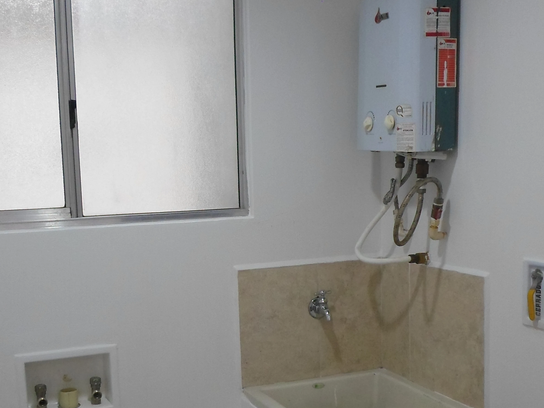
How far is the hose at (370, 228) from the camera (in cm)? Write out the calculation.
Edges: (384, 204), (384, 264)
Physical size ≈ 16.0 cm
Apparent size = 264 - 204 = 60 px
Focal length ≈ 770 px
Distance from the camera = focal length × physical size / apparent size = 770 × 16.0 / 60 = 205.3 cm
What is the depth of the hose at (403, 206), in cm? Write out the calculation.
Edges: (440, 182), (392, 238)
Physical size ≈ 19.6 cm
Apparent size = √((440 - 392)² + (238 - 182)²) = 74 px
Distance from the camera = focal length × physical size / apparent size = 770 × 19.6 / 74 = 203.9 cm
